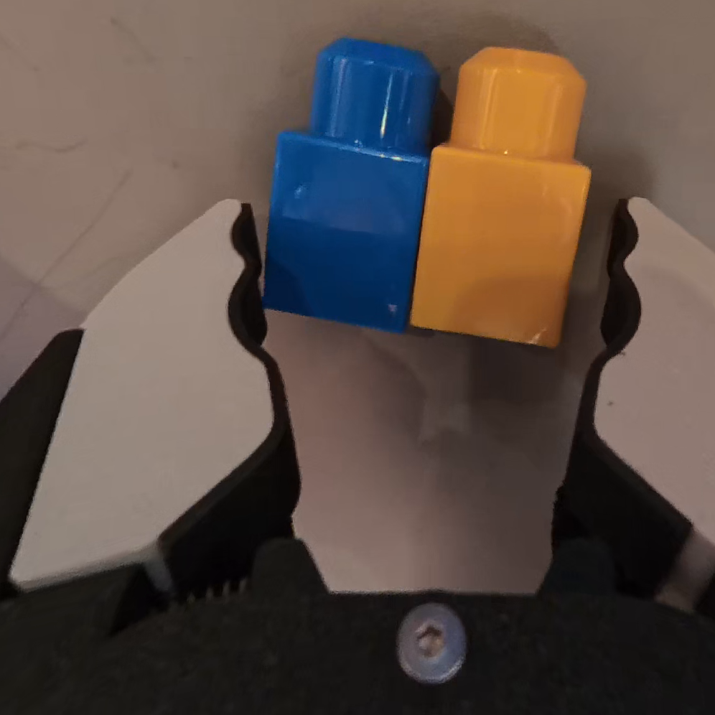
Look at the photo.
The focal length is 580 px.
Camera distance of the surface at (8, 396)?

0.087 m

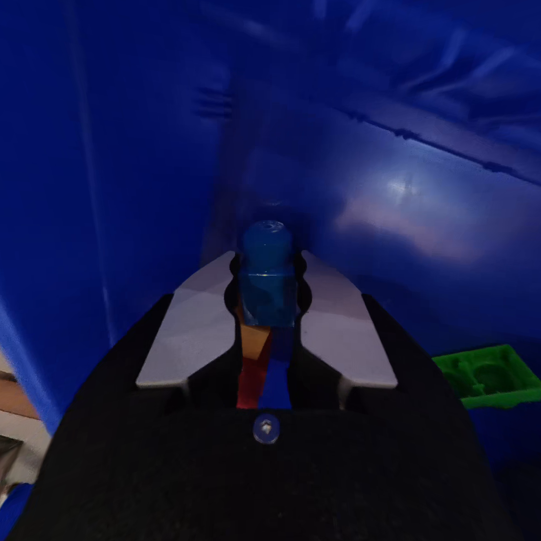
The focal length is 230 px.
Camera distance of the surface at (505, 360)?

0.163 m

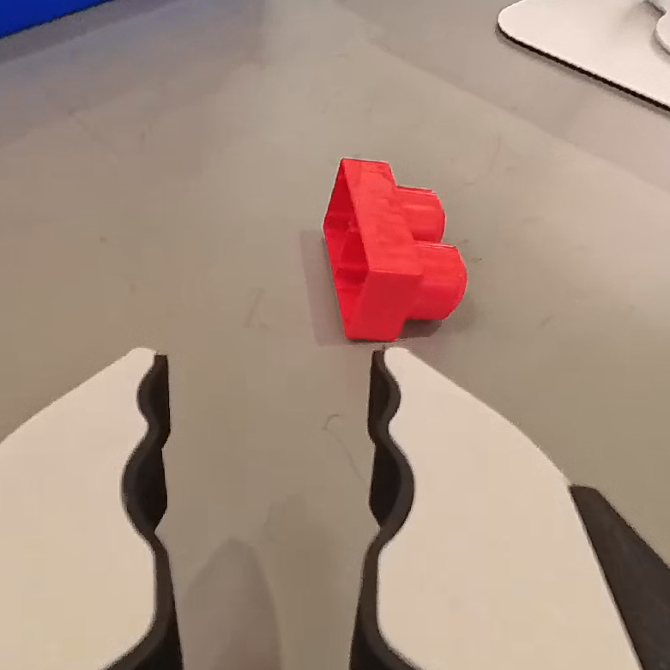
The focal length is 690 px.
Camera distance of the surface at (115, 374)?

0.113 m

